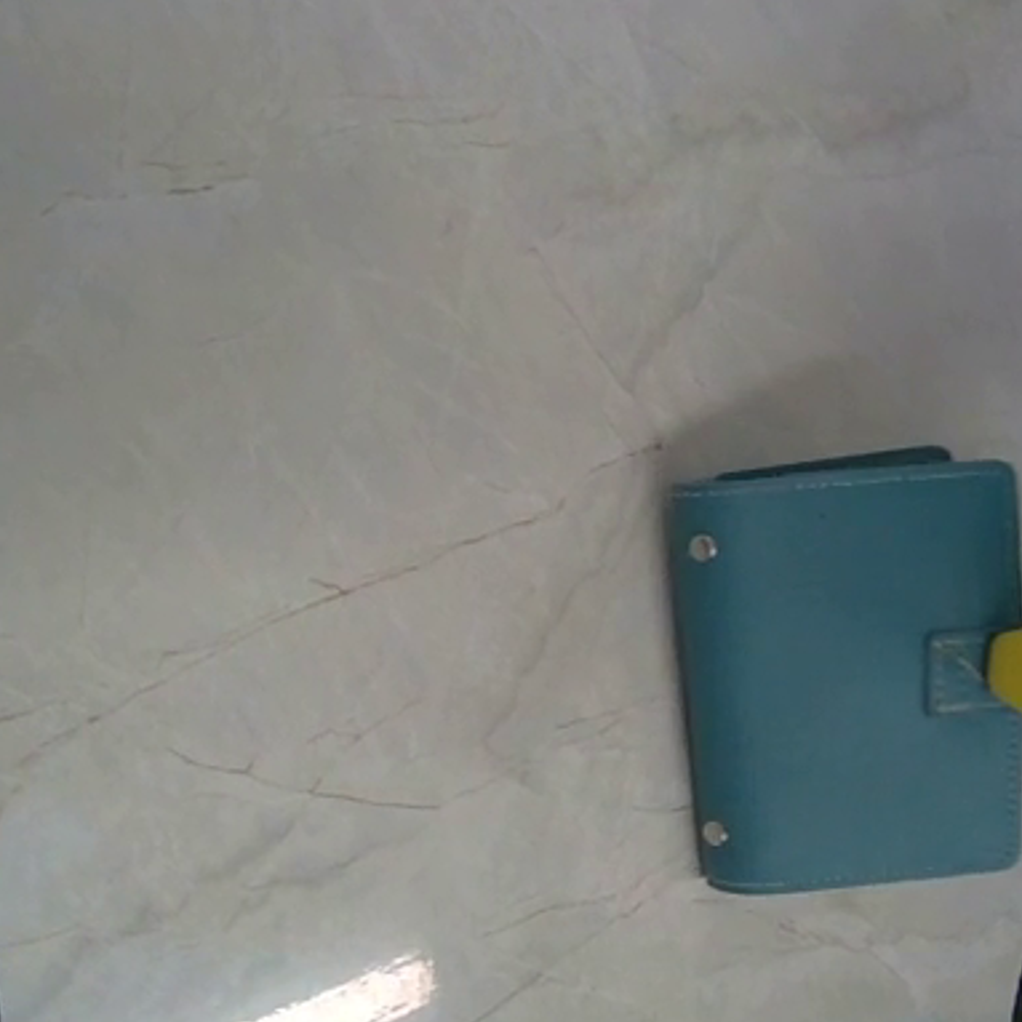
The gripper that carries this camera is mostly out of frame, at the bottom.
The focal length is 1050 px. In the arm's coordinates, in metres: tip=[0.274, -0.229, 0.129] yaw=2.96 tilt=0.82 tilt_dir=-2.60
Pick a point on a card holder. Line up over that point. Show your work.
Card holder: at (833, 671)
Where the gripper would land: (95, 827)
Gap right in the picture ~ 0.166 m
Gap up in the picture ~ 0.023 m
Picture right, in the arm's axes = (cos(yaw), sin(yaw)) = (cos(2.96), sin(2.96)) = (-0.984, 0.181)
Picture up, in the arm's axes = (-sin(yaw), cos(yaw)) = (-0.181, -0.984)
Move = gap right * picture right + gap up * picture up = 0.166 * (-0.984, 0.181) + 0.023 * (-0.181, -0.984) = (-0.168, 0.007) m
Target = tip + move = (0.274, -0.229) + (-0.168, 0.007) = (0.106, -0.222) m
Distance to move = sqrt((-0.168)**2 + 0.007**2) = 0.168 m
Already lined up (within 0.02 m)? 0.168 >= 0.02, so no
